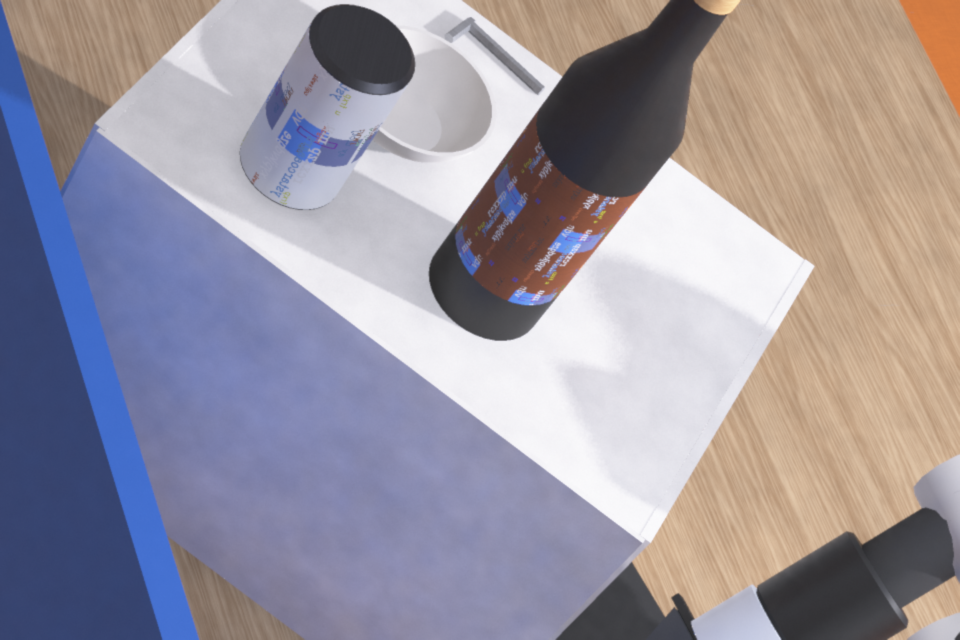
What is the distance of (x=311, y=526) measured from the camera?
156.1 centimetres

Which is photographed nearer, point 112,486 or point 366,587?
point 112,486

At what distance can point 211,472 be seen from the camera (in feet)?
5.16

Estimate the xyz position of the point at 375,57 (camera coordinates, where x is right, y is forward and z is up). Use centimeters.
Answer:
(-6.0, 138.5, 15.0)

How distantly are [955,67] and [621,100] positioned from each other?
102.61 inches

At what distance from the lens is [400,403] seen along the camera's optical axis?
1.45 meters

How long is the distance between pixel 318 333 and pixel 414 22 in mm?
259

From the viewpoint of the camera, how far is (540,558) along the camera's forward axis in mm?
1481

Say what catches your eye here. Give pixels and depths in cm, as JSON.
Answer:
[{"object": "can", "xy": [326, 106], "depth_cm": 138.5}]

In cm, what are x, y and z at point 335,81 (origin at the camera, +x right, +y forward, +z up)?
(-8.2, 137.0, 13.5)

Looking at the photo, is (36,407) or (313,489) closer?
(36,407)

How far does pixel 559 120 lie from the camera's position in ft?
4.41

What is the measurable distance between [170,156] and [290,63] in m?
0.10

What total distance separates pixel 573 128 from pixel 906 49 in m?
1.04

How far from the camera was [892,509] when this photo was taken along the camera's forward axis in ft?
6.40

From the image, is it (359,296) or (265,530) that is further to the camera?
(265,530)

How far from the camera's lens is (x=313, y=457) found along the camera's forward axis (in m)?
1.52

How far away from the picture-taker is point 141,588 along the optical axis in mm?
1265
